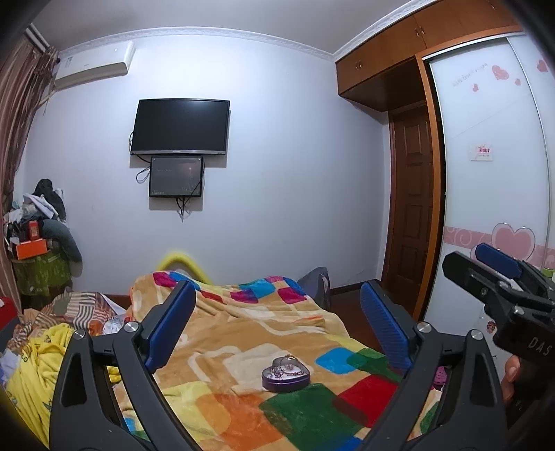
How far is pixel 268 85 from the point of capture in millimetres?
1537

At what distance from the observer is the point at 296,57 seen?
158.2 centimetres

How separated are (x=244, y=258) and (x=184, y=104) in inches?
49.99

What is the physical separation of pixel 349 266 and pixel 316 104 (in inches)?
63.42

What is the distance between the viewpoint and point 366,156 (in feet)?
6.505

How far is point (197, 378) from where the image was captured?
343 mm

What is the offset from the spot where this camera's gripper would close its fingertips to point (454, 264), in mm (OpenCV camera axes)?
(114, -9, -30)

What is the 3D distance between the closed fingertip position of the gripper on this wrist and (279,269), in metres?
1.686

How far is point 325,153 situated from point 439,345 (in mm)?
1902

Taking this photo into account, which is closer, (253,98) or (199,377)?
(199,377)

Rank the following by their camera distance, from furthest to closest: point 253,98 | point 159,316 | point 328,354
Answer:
point 253,98 > point 328,354 > point 159,316

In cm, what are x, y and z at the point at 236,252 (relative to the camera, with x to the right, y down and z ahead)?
(-31.7, 21.8, 162.4)

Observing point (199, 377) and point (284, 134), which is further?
point (284, 134)

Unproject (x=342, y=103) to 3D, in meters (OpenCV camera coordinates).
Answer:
(0.641, -1.201, 1.814)

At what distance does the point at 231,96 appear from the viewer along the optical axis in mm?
1449

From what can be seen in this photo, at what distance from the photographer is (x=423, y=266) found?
5.361 feet

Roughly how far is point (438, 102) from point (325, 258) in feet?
5.284

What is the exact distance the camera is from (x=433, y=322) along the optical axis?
0.965m

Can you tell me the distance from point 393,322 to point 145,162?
1.647 metres

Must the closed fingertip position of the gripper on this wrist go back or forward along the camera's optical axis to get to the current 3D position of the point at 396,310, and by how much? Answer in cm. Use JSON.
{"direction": "back", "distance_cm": 3.2}

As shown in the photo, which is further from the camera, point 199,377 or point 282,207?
point 282,207

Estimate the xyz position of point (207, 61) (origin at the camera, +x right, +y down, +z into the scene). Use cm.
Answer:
(-58.4, -134.4, 131.9)

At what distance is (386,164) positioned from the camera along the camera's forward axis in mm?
2078

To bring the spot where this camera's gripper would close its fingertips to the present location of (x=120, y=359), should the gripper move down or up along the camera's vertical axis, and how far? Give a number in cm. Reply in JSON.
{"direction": "down", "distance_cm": 1.9}

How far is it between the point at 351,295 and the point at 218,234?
146.3cm

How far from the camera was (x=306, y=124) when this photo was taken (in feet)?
5.579

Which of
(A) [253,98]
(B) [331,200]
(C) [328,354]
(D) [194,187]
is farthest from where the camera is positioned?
(B) [331,200]
